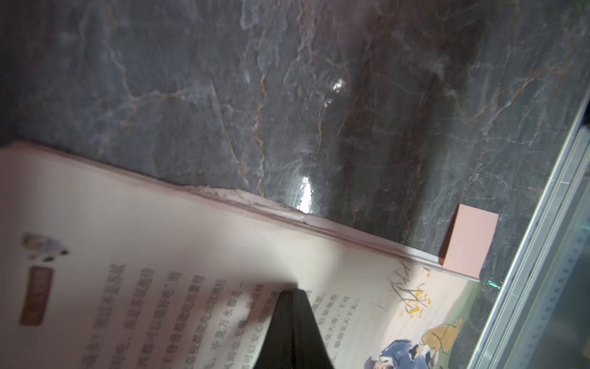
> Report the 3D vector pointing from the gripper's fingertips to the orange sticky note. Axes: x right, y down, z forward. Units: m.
(0.128, -0.021, 0.051)
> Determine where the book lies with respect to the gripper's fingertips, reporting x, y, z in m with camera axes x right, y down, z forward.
(-0.052, -0.022, -0.022)
